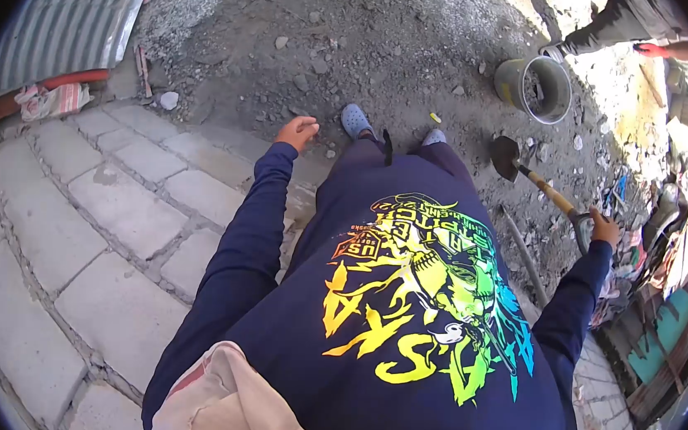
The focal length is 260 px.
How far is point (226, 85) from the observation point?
1.044 m

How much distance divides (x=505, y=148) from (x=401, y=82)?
630 mm

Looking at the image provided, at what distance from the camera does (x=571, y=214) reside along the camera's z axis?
482 millimetres

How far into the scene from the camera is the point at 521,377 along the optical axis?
13.4 cm

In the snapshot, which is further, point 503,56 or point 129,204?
point 503,56

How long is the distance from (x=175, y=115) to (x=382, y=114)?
3.365 feet

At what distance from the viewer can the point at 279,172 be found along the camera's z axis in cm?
47.1

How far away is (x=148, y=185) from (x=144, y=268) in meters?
0.301

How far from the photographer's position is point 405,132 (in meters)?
1.253

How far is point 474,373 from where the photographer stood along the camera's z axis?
0.404ft

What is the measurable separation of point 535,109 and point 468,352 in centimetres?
127.9

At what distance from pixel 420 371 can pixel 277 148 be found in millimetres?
485

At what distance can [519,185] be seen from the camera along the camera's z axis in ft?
4.292

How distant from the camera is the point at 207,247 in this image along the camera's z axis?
20.17 inches

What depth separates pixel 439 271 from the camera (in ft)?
0.642

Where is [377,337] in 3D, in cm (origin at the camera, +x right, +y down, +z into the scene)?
(2.1, 7.6, 14.5)

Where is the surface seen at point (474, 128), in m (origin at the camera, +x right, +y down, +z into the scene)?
(0.685, -0.464, 1.168)

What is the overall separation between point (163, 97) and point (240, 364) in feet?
4.133

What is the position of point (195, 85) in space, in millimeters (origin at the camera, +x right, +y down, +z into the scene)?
(-674, -592, 902)
